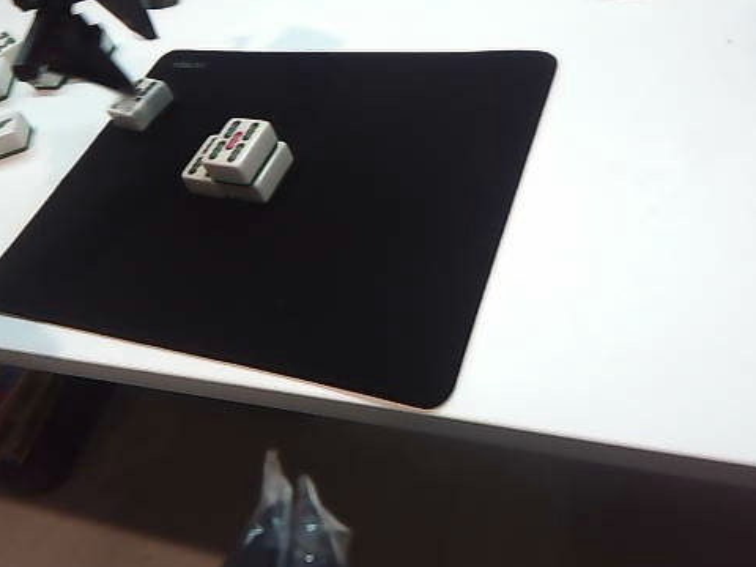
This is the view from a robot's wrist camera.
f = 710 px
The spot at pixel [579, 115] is 0.000m above the table.
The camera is 0.333m above the table.
